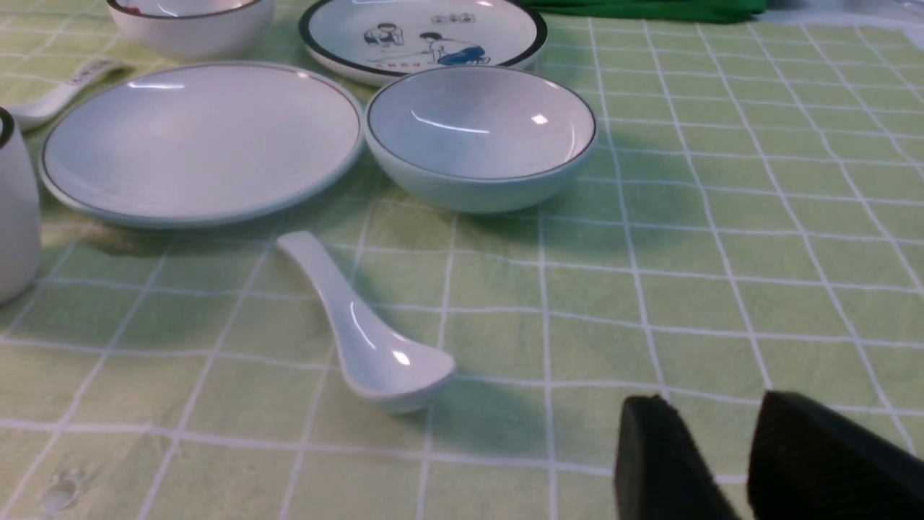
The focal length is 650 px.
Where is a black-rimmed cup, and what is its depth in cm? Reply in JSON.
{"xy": [14, 210], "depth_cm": 28.1}
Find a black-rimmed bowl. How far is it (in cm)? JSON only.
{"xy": [192, 25], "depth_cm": 43.4}
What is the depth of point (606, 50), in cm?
54.7
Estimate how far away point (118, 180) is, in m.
0.37
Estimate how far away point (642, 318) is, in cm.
31.8
